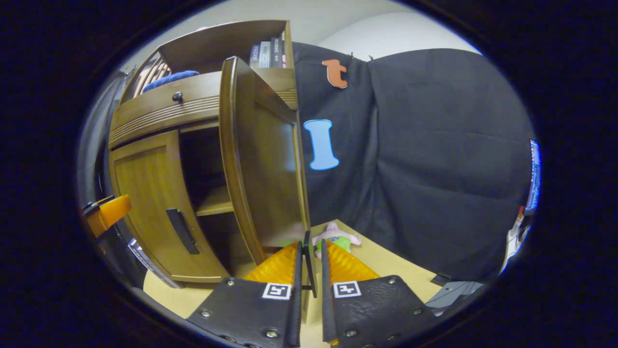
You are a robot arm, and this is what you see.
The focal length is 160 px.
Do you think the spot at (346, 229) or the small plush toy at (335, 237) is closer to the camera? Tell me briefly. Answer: Should be the small plush toy at (335, 237).
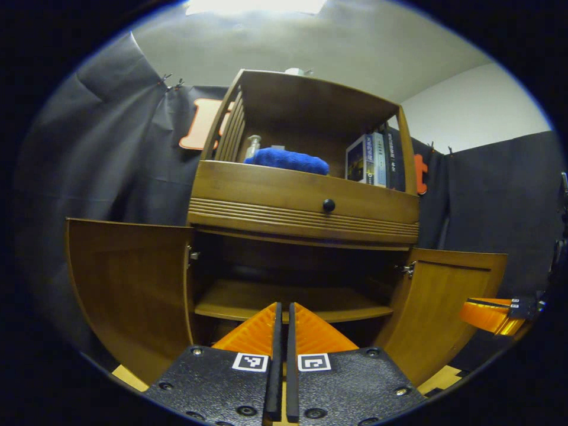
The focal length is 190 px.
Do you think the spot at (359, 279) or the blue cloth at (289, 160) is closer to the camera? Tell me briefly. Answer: Should be the blue cloth at (289, 160).
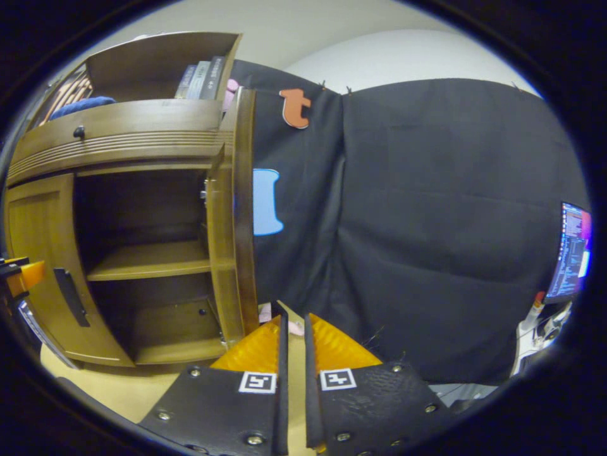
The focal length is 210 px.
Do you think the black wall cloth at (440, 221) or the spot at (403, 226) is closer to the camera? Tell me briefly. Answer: Should be the black wall cloth at (440, 221).
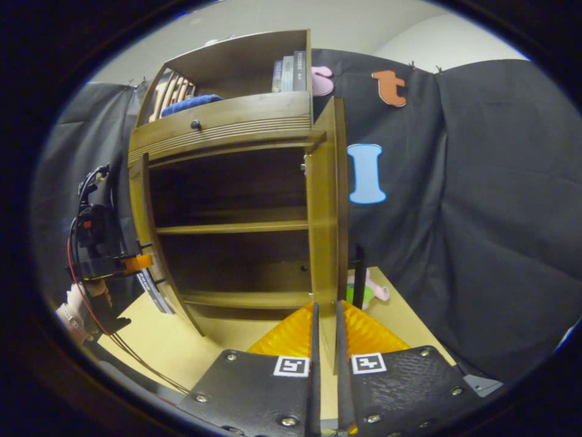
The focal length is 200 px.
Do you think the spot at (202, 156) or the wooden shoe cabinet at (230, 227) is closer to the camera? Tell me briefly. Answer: Should be the spot at (202, 156).
